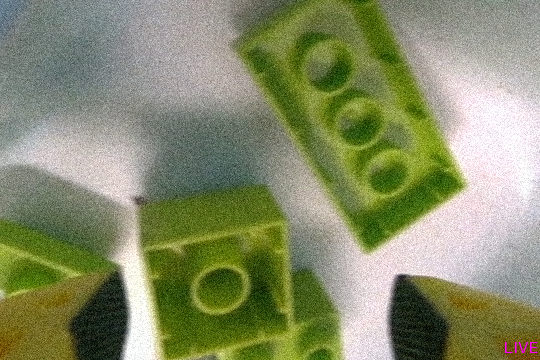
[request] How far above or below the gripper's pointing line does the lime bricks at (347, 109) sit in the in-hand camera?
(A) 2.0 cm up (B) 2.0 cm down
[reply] (A)
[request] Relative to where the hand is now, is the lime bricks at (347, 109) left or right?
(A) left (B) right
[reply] (B)
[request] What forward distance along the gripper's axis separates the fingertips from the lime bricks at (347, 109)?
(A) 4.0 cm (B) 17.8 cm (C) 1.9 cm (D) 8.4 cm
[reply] (A)
